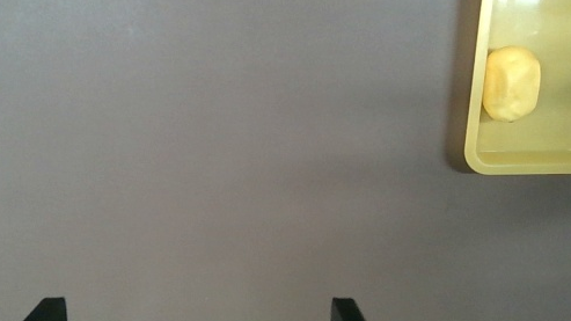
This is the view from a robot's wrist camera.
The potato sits 54.7 cm from the camera.
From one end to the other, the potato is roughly 9.1 cm.
